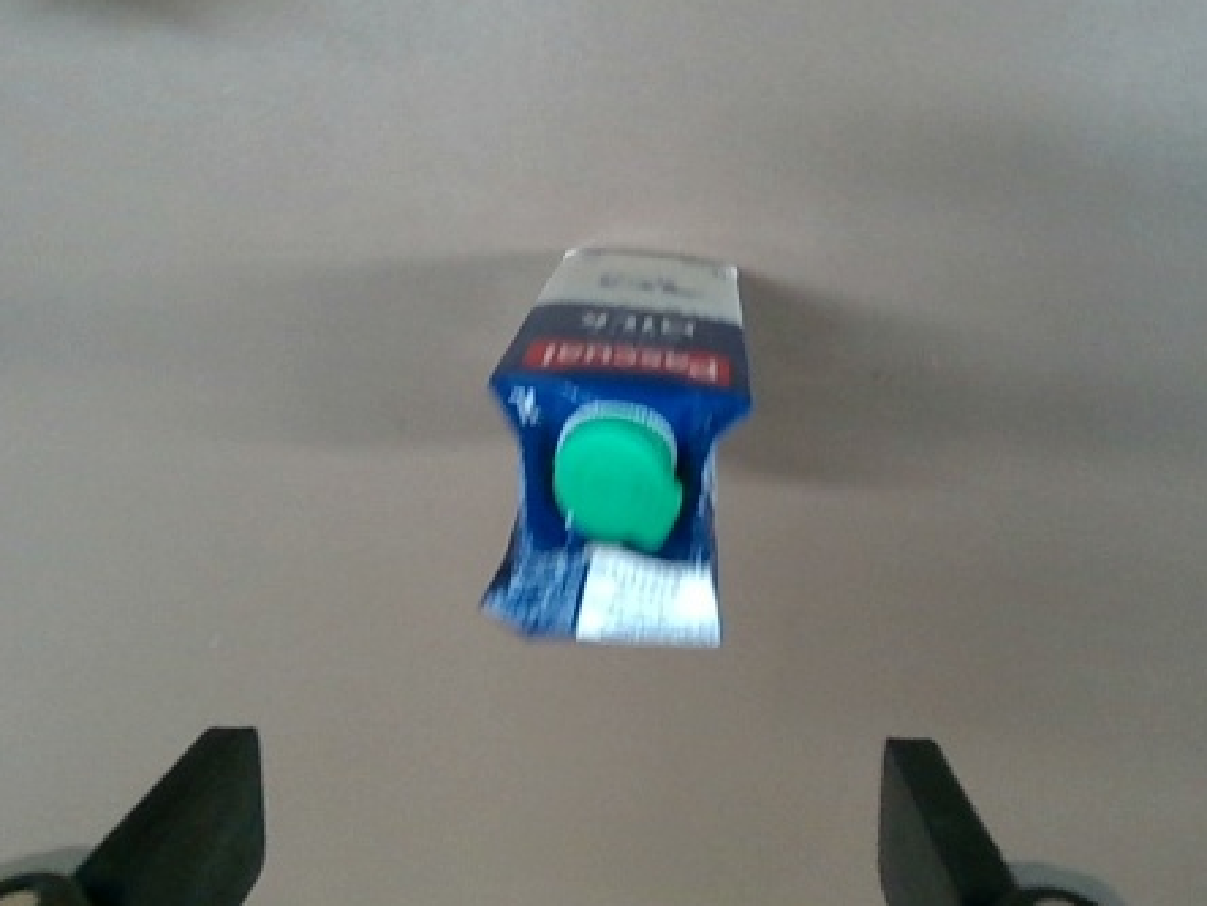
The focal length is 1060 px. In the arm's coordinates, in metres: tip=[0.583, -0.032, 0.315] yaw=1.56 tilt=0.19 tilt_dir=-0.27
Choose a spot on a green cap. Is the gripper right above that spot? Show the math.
Green cap: at (615, 482)
Where the gripper would land: (620, 519)
Error right in the picture ≈ -0.001 m
Error up in the picture ≈ 0.010 m
Picture right, in the arm's axes = (cos(yaw), sin(yaw)) = (cos(1.56), sin(1.56)) = (0.011, 1.000)
Picture up, in the arm's axes = (-sin(yaw), cos(yaw)) = (-1.000, 0.011)
Move = error right × picture right + error up × picture up = -0.001 × (0.011, 1.000) + 0.010 × (-1.000, 0.011) = (-0.010, -0.001) m
New position = tip + move = (0.583, -0.032) + (-0.010, -0.001) = (0.573, -0.033) m
Distance to move = √((-0.010)² + (-0.001)²) = 0.010 m
Lined up (within 0.02 m)? 0.010 < 0.02, so yes
